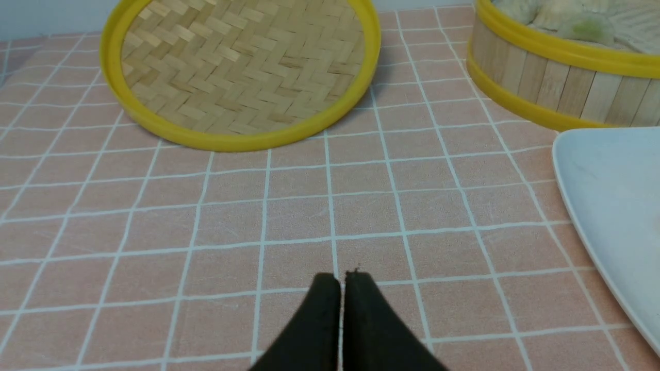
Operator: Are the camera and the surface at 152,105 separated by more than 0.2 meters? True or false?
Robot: true
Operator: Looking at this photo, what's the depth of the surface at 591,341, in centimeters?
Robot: 24.8 centimeters
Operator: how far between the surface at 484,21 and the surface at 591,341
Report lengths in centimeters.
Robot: 28.1 centimeters
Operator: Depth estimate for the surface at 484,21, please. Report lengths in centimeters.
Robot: 41.1 centimeters
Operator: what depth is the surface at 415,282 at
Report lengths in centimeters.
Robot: 28.1 centimeters
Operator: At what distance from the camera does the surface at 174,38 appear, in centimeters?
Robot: 42.6 centimeters
